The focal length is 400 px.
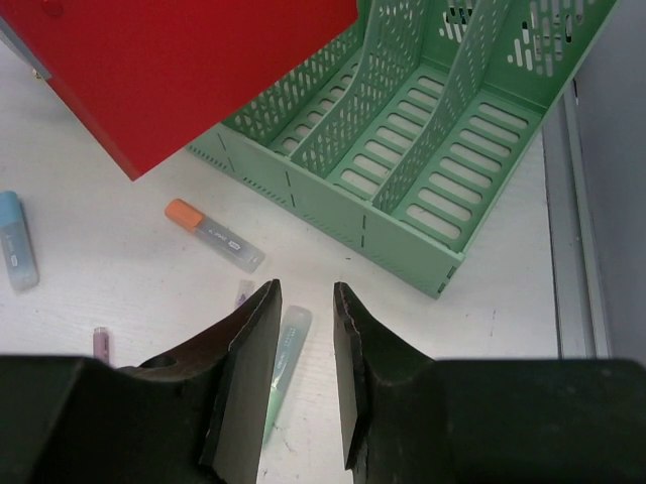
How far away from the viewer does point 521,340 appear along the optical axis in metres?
0.344

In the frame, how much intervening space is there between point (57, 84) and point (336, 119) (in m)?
0.225

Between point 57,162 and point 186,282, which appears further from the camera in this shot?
point 57,162

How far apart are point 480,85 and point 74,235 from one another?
48.1cm

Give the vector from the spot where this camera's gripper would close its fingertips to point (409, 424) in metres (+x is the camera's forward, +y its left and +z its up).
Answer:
(-0.107, -0.016, -0.002)

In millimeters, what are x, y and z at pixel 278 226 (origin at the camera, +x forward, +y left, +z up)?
(406, 46, 22)

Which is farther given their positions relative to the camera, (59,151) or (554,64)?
(59,151)

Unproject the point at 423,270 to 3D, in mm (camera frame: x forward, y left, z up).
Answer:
(332, -84, -19)

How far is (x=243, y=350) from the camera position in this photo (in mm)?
85

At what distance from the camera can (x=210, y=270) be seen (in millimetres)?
388

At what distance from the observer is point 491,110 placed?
0.450 m

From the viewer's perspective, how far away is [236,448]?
3.06 inches

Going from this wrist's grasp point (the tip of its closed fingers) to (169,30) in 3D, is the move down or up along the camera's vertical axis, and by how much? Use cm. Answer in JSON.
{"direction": "up", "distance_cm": 15.4}

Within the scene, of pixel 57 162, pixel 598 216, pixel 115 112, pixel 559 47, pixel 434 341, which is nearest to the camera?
pixel 115 112

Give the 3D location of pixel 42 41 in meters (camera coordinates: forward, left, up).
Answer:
(0.202, 0.145, 0.106)

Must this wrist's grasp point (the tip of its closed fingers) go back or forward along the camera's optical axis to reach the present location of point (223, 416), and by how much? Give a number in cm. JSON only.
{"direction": "back", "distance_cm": 8.3}

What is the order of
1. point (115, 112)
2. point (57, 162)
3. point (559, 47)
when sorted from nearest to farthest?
point (115, 112)
point (559, 47)
point (57, 162)

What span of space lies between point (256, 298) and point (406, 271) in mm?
248

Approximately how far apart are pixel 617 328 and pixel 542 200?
13.8 centimetres

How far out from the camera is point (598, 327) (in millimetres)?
356

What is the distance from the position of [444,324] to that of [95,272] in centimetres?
34.3

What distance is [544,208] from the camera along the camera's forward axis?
400 mm

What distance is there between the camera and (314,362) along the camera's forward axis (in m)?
0.345

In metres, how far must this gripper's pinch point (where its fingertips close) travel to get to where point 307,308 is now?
0.221

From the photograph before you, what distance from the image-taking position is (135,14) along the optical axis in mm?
227

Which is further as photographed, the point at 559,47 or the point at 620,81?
the point at 620,81

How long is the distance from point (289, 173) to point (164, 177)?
0.178 metres
